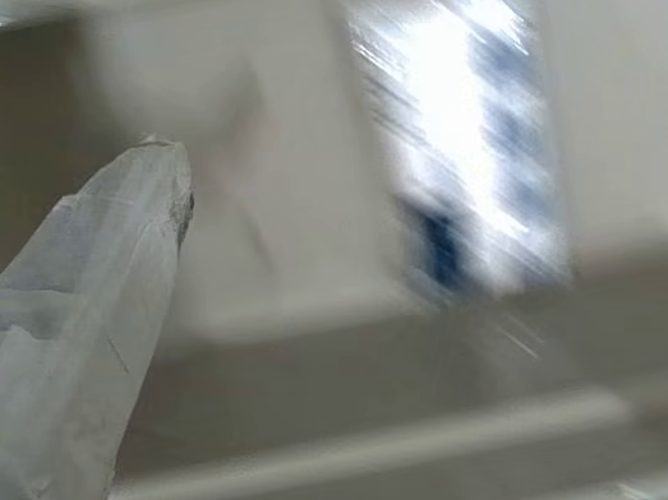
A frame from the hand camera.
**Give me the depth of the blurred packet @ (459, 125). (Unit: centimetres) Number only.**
52.3

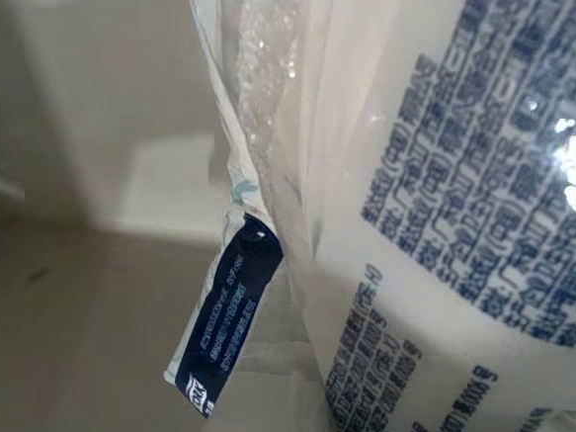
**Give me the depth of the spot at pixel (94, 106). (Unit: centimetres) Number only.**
29.2

